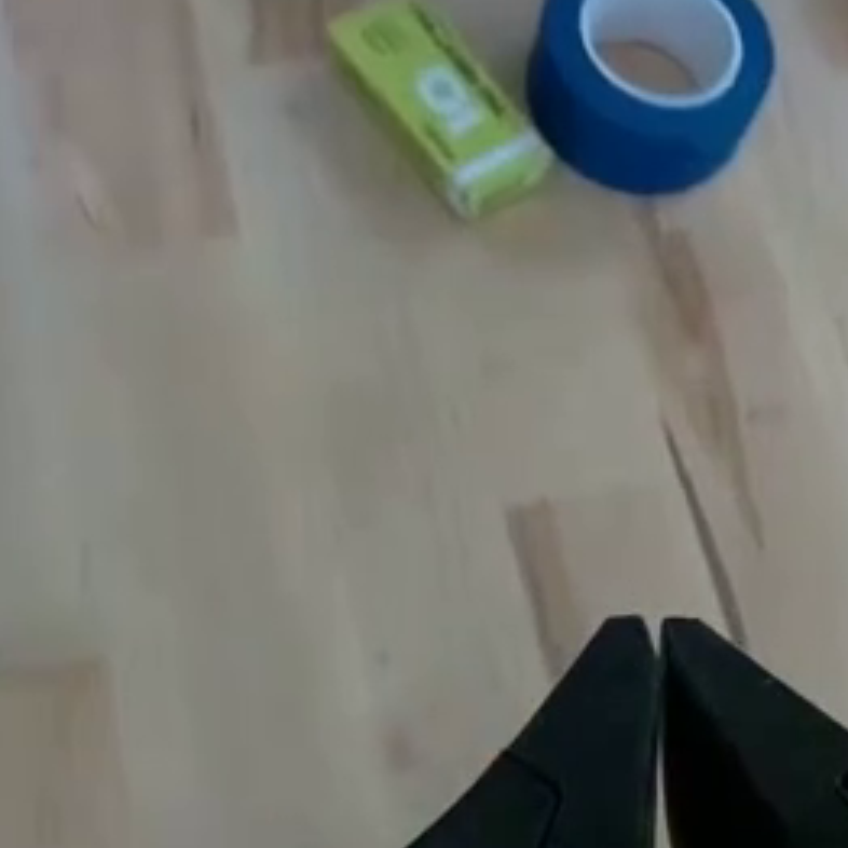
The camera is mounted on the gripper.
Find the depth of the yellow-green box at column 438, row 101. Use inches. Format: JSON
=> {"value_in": 10.3}
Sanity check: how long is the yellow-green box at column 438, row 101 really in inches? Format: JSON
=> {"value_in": 2.4}
